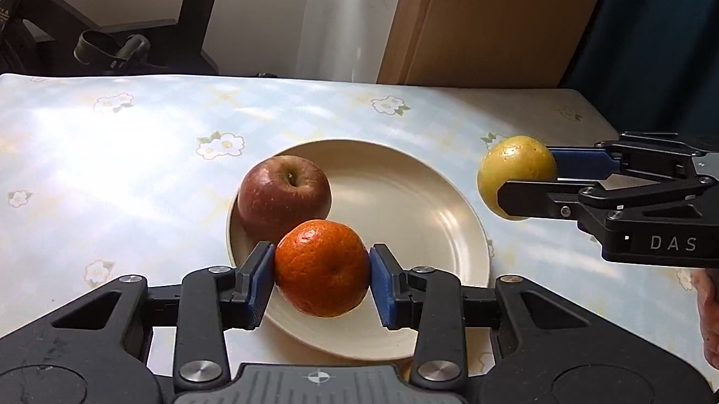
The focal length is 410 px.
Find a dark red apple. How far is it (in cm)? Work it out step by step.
Position in the image: (286, 191)
Opposite edges: (239, 218), (324, 173)
Span in pixels = sqrt((324 - 239)**2 + (218 - 173)**2) = 96 px
Real span ~ 6.5 cm
Depth = focal length * real span / span in pixels = 410 * 6.5 / 96 = 27.8 cm
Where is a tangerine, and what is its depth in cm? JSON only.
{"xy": [322, 262], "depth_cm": 13.5}
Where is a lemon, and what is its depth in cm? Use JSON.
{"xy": [518, 157], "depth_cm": 19.3}
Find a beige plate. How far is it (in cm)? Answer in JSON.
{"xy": [388, 196], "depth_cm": 34.2}
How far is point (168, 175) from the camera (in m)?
0.33
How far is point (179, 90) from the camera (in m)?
0.42
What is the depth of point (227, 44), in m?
1.07
